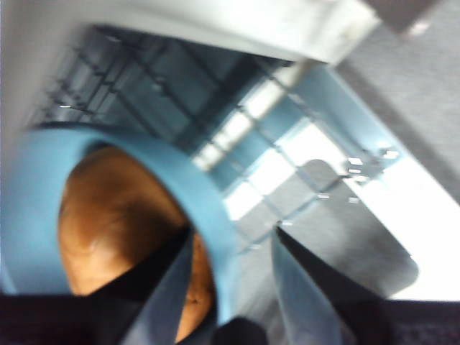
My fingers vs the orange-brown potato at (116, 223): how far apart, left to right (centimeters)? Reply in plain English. For the orange-brown potato at (116, 223): 4.4cm left.
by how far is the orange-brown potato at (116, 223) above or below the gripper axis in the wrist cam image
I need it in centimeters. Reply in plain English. Nudge it 1.2cm up.
